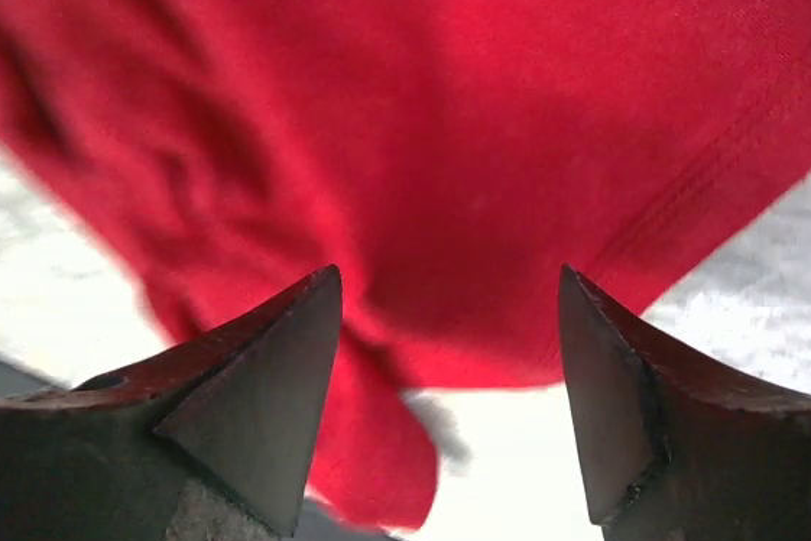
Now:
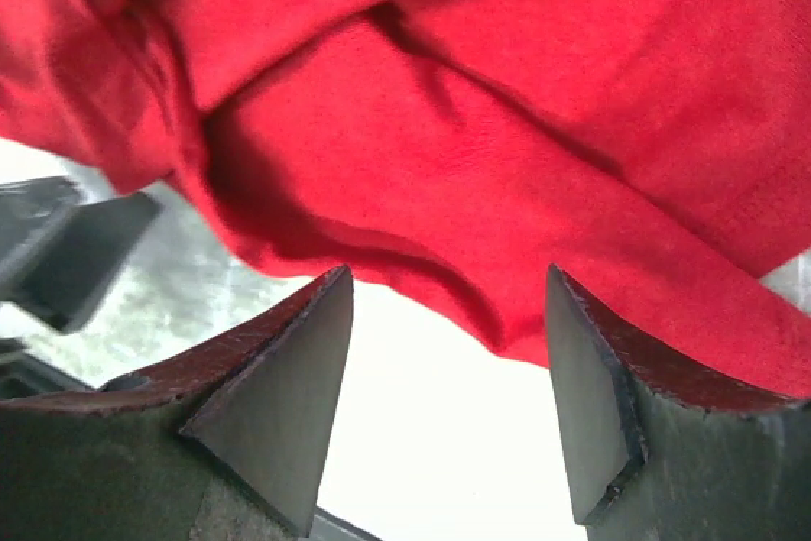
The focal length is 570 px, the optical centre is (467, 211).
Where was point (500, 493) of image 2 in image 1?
[558, 523]
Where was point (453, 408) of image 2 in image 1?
[535, 454]
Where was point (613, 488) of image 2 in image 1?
on the gripper
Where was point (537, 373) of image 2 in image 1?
hidden
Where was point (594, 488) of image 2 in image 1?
on the gripper
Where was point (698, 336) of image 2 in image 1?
out of view
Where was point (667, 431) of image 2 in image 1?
on the gripper
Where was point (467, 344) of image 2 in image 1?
hidden
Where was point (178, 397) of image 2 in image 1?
on the gripper
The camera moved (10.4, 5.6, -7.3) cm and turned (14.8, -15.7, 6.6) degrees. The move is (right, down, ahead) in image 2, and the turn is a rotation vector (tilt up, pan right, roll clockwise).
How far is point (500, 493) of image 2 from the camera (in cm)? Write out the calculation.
In image 1: (558, 523)
Lens distortion: small
With the camera's turn undone = (558, 523) rotated by (-14.8, 15.7, -6.6) degrees = (832, 777)
Shift in x = 832 - 500 = 332 px
Pixels from centre = 832 - 467 = 365 px
Depth = (focal length × move right - pixels from centre × move ahead) / shift = (570 × 10.4 - 365 × (-7.3)) / 332 = (5928 - (-2664.5)) / 332 = 8592.5 / 332 = 25.9 cm
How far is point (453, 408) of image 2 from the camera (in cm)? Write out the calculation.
In image 1: (535, 454)
Lens distortion: small
With the camera's turn undone = (535, 454) rotated by (-14.8, 15.7, -6.6) degrees = (778, 666)
Shift in x = 778 - 453 = 325 px
Pixels from centre = 778 - 467 = 311 px
Depth = (focal length × move right - pixels from centre × move ahead) / shift = (570 × 10.4 - 311 × (-7.3)) / 325 = (5928 - (-2270.3)) / 325 = 8198.3 / 325 = 25.2 cm
